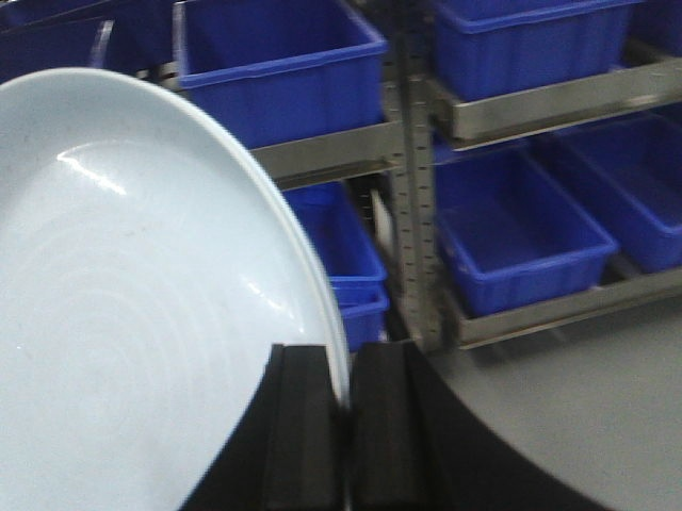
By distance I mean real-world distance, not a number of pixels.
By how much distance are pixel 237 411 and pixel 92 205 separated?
7.6 cm

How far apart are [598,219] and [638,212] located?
0.137m

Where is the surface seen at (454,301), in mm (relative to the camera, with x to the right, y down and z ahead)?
(299, 172, 1377)

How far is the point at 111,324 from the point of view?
0.529 ft

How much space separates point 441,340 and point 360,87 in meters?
0.863

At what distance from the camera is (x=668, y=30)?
44.93 inches

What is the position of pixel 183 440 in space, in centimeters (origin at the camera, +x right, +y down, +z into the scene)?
(-4.5, 5.8, 15.1)

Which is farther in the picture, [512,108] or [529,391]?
[529,391]

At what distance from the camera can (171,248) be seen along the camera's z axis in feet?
0.503

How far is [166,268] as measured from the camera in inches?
6.07

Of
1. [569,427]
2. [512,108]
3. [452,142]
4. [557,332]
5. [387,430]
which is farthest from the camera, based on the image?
[557,332]

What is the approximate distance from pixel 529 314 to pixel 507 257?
25.7cm

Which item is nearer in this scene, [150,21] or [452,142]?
[452,142]

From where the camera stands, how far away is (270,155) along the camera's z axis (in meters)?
1.057

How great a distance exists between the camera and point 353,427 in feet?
0.310

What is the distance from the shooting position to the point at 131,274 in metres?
0.158

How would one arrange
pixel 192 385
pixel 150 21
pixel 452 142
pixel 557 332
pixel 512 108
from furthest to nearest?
pixel 557 332 > pixel 150 21 > pixel 452 142 > pixel 512 108 > pixel 192 385

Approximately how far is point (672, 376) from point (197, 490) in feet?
4.824

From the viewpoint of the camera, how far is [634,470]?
1.150 m

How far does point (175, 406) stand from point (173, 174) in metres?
0.067

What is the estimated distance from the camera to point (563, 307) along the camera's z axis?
1382 millimetres

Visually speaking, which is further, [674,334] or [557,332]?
[557,332]

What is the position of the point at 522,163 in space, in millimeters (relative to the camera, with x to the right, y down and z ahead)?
(528, -211, 1529)
